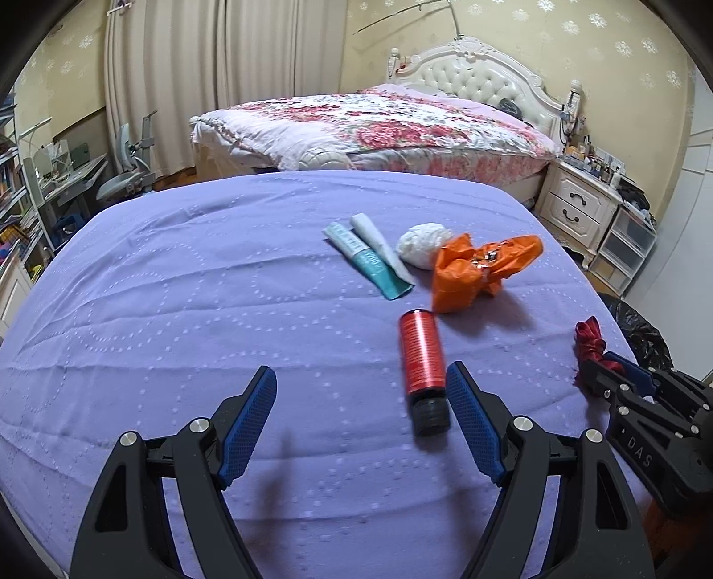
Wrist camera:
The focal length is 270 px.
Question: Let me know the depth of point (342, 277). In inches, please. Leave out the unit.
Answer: 8.2

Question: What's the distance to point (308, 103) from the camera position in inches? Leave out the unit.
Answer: 40.9

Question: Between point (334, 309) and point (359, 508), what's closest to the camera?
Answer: point (359, 508)

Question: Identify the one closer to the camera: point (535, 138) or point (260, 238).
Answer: point (260, 238)

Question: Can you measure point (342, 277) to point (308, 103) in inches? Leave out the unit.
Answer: 49.3

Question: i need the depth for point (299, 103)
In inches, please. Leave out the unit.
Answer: 42.0

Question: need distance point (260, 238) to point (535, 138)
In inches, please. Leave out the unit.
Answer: 62.2

